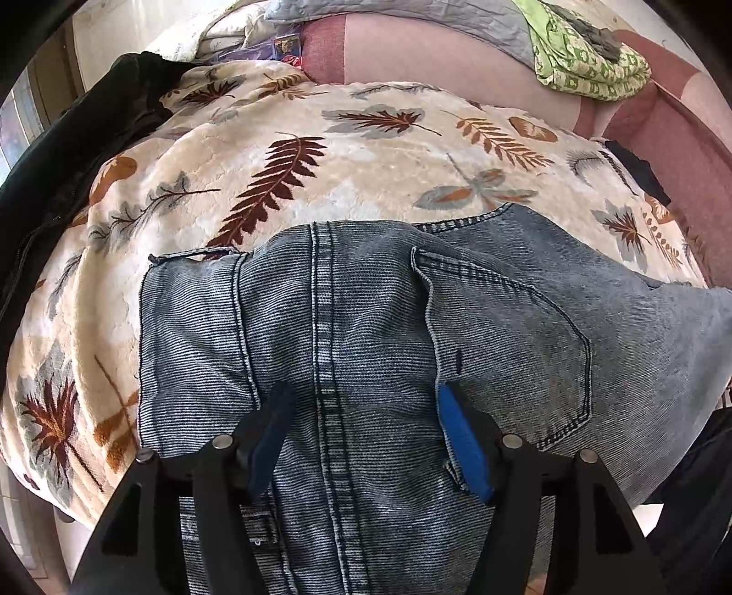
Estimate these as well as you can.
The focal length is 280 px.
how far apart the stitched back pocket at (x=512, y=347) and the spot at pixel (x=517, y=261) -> Estimated: 7.6 cm.
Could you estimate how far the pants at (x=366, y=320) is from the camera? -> The pants at (x=366, y=320) sits about 11.7 cm away.
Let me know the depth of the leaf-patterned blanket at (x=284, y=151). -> Looks like 25.5 cm.
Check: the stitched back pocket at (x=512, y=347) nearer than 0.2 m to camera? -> Yes
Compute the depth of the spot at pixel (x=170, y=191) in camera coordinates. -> Close to 20.1 cm.
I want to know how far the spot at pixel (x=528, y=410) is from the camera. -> Depth: 11.4 cm.
